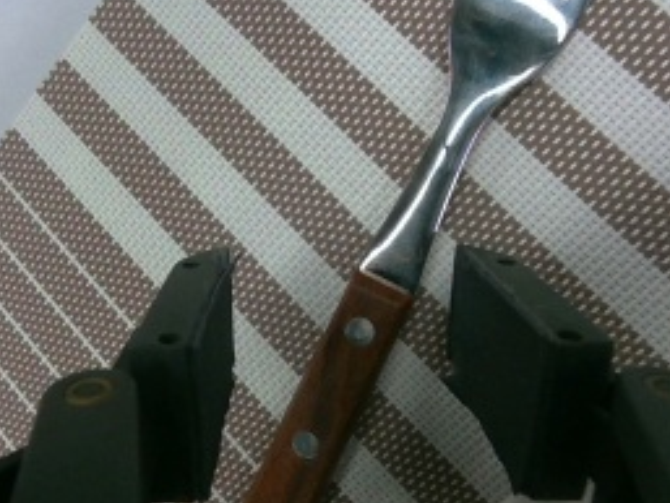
**depth of the striped placemat seen at (71, 225)
Answer in a sentence. Don't guess: give 'N/A' if it isn't shown.**
The striped placemat seen at (71, 225) is at a depth of 13.8 centimeters.

**Does the photo show a fork? Return a boolean.**
true

